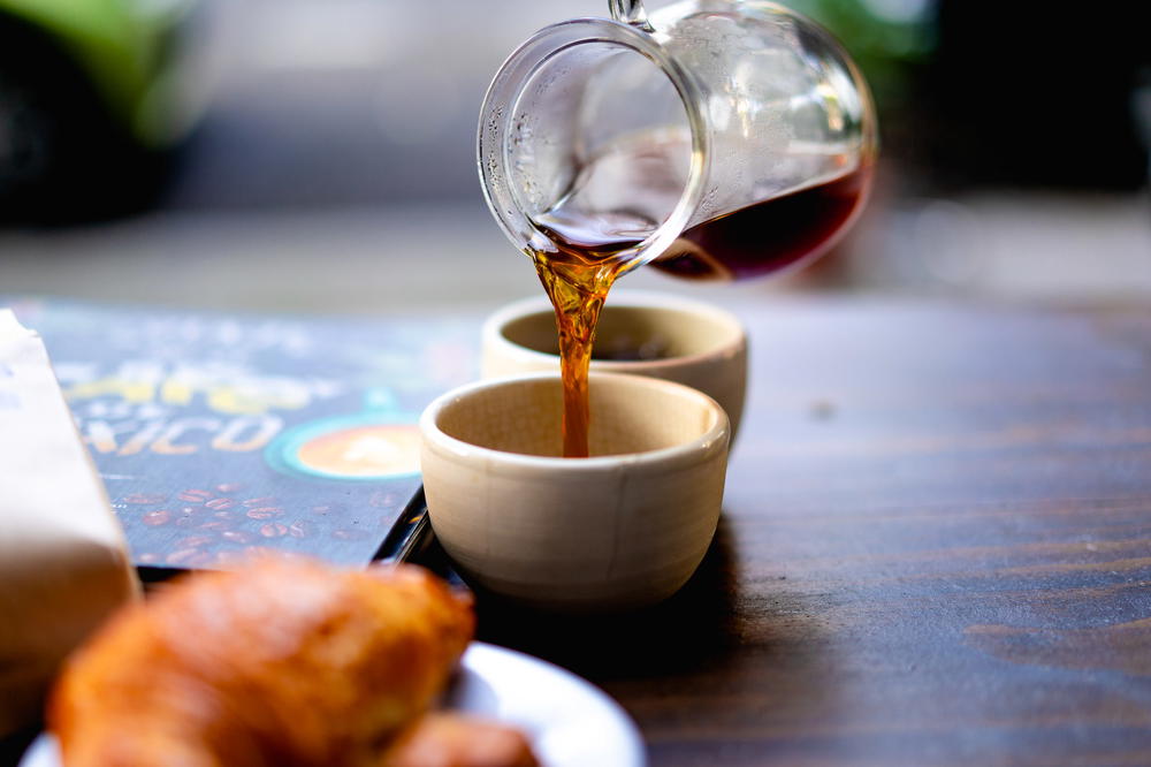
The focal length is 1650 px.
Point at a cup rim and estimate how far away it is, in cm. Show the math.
Pixel: (576, 465)
Opposite edges: (421, 428), (730, 433)
Size in the image = sqrt((730 - 421)**2 + (433 - 428)**2) = 309 px
Actual size ~ 8.5 cm
Depth = focal length * actual size / size in the image = 1650 * 8.5 / 309 = 45.4 cm
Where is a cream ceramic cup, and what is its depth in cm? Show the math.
Pixel: (574, 500)
Opposite edges: (425, 481), (722, 495)
Size in the image = sqrt((722 - 425)**2 + (495 - 481)**2) = 297 px
Actual size ~ 8.2 cm
Depth = focal length * actual size / size in the image = 1650 * 8.2 / 297 = 45.6 cm
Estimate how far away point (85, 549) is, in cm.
42.2
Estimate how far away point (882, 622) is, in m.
0.481
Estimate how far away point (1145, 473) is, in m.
0.595
